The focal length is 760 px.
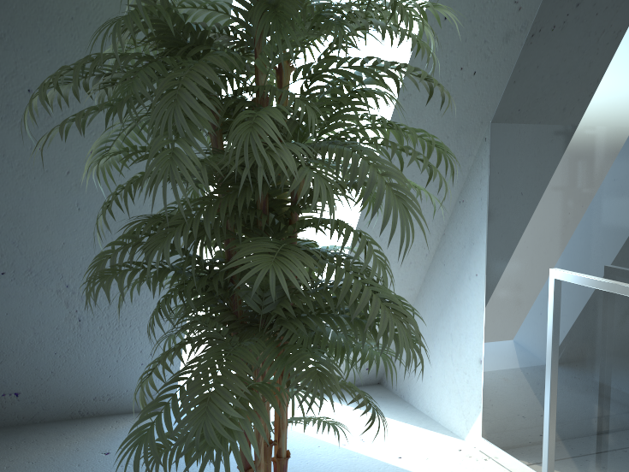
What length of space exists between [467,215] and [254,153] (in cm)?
194

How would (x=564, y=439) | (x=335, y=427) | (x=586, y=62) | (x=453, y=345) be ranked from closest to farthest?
1. (x=335, y=427)
2. (x=586, y=62)
3. (x=564, y=439)
4. (x=453, y=345)

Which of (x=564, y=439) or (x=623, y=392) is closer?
(x=623, y=392)

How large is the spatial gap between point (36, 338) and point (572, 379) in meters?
2.11

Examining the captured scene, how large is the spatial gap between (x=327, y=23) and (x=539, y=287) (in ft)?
4.87

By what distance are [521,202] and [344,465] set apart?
1.25 metres

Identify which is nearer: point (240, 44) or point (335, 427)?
point (240, 44)

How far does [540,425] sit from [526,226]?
0.74 meters

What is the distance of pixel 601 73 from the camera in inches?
94.3

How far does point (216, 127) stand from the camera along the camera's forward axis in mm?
1822

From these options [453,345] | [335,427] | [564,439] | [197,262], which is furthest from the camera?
[453,345]

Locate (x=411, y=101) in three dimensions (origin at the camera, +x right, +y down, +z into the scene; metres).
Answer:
(0.36, -0.50, 2.83)

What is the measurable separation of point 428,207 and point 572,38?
99cm

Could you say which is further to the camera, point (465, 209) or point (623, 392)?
point (465, 209)

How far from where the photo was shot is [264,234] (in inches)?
71.3

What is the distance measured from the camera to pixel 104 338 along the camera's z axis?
10.7 ft

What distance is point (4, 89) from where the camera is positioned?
2.38 m

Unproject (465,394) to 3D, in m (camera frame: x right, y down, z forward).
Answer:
(0.66, 0.69, 3.25)

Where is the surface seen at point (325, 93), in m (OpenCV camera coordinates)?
(0.03, -0.34, 1.83)

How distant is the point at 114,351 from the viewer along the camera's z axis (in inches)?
131

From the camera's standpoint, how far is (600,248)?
95.4 inches

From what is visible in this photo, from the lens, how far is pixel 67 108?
2.48 m

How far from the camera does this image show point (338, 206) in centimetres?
340
